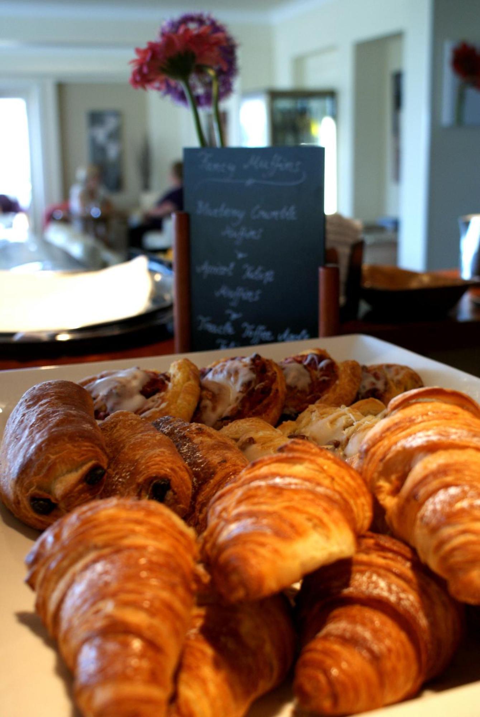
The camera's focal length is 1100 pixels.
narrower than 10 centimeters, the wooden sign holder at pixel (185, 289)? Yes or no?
no

